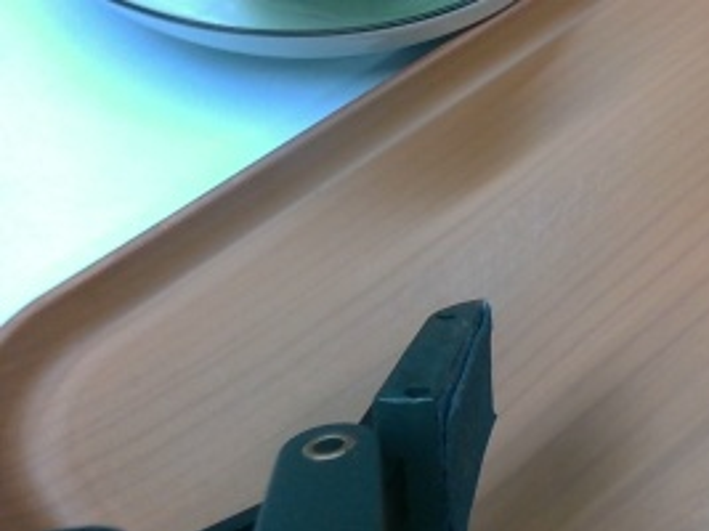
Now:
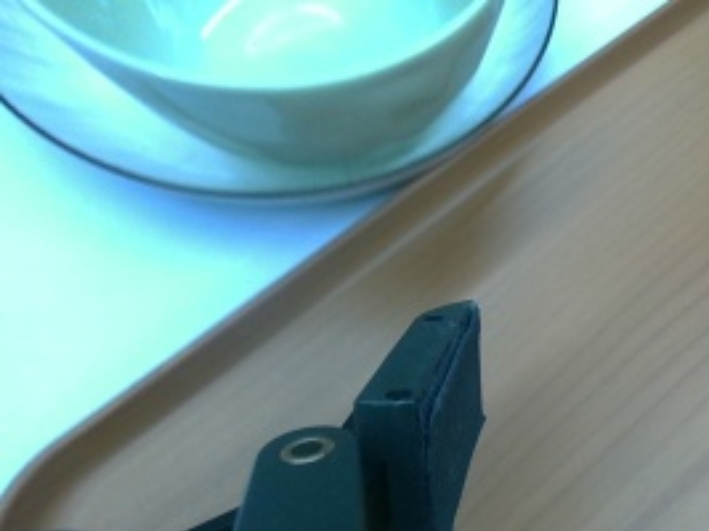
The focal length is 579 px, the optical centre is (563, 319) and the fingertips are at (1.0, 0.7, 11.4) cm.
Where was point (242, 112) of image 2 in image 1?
out of view
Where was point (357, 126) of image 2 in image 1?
out of view
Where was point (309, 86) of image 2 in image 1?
out of view
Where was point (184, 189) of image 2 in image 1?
[180, 21]
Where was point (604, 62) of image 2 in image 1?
out of view
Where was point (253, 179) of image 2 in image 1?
[261, 11]
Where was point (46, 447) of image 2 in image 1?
[31, 304]
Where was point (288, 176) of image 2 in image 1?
[301, 10]
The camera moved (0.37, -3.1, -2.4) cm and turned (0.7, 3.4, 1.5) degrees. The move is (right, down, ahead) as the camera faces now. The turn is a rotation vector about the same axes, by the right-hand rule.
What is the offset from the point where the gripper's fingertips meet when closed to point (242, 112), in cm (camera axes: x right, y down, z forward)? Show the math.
In image 1: out of view, so can't triangulate
Depth ≈ 13.8 cm
Right of the camera = (x - centre x) × depth / focal length = (242 - 563) × 13.8 / 579 = -7.7 cm
Down from the camera = (y - centre y) × depth / focal length = (112 - 319) × 13.8 / 579 = -4.9 cm
Offset = (right, down, depth) - fingertips = (-7.7, -4.9, 13.8) - (1.0, 0.7, 11.4) = (-8.7, -5.6, 2.4) cm
Is that point where the fingertips would close? no
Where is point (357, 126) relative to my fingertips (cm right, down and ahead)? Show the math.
In image 1: out of view, so can't triangulate
Depth ≈ 15.2 cm
Right of the camera = (x - centre x) × depth / focal length = (357 - 563) × 15.2 / 579 = -5.4 cm
Down from the camera = (y - centre y) × depth / focal length = (126 - 319) × 15.2 / 579 = -5.1 cm
Offset = (right, down, depth) - fingertips = (-5.4, -5.1, 15.2) - (1.0, 0.7, 11.4) = (-6.4, -5.8, 3.8) cm
Is that point where the fingertips would close? no
